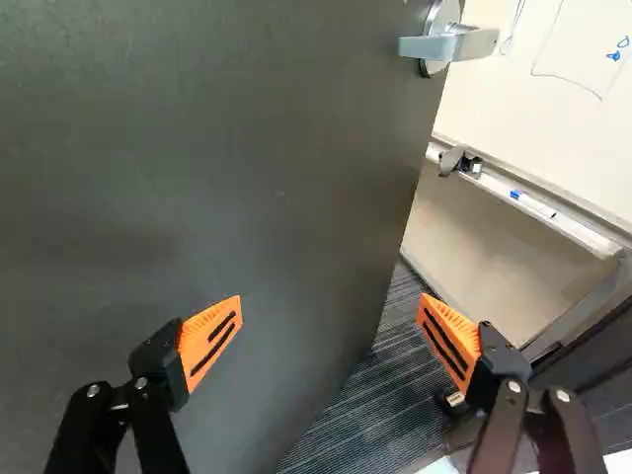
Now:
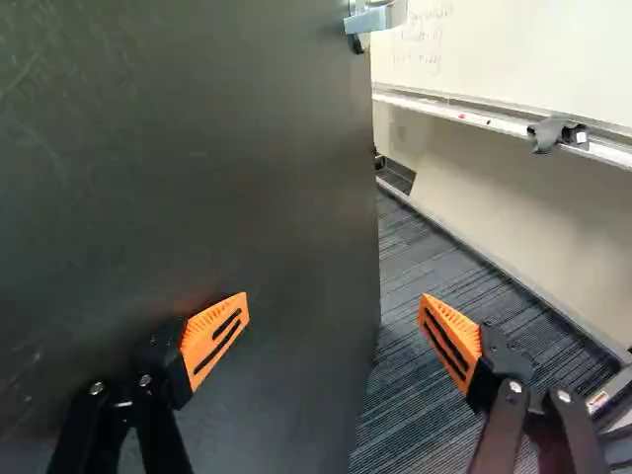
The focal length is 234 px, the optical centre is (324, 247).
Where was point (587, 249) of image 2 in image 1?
[486, 265]
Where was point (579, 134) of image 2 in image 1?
[475, 165]
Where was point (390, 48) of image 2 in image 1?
hidden
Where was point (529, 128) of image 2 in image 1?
[440, 154]
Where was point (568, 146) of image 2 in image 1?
[463, 173]
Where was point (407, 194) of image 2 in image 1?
hidden
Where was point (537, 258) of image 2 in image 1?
[452, 270]
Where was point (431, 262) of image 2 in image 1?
hidden
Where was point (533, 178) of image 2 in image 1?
[453, 200]
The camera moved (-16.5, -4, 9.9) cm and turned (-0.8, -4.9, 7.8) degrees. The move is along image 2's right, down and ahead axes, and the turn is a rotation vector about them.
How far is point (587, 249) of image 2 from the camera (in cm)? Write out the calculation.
Same point in image 1: (486, 265)
Lens distortion: too large to triangulate
Estimated depth ≈ 75.8 cm
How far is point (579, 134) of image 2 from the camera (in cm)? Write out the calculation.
Same point in image 1: (475, 165)
Lens distortion: too large to triangulate
Estimated depth ≈ 58.2 cm
